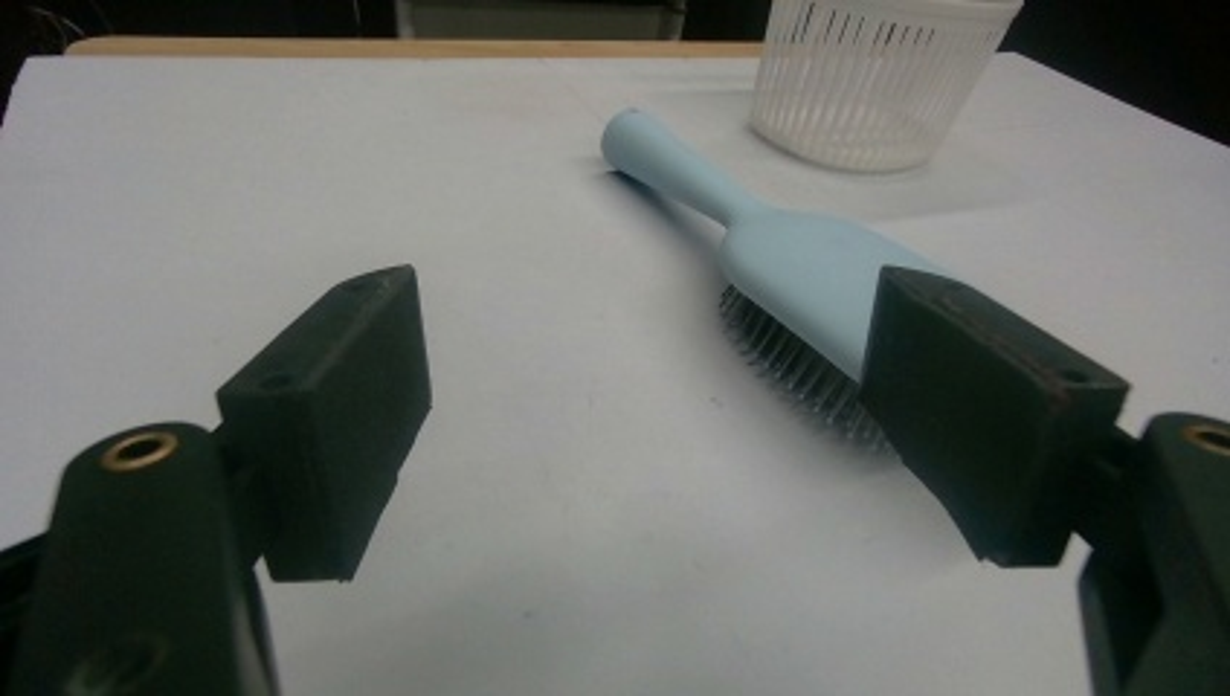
1. Let's figure out how wide the handle is. Give it in inches. Use a full sentence.
A gripper closing on the handle needs an opening of about 0.9 inches.
2. Between the basket and the brush, which is further from where the shot was taken? Use a full sentence.
Ranking the brush and the basket by depth, the farther comes out as the basket.
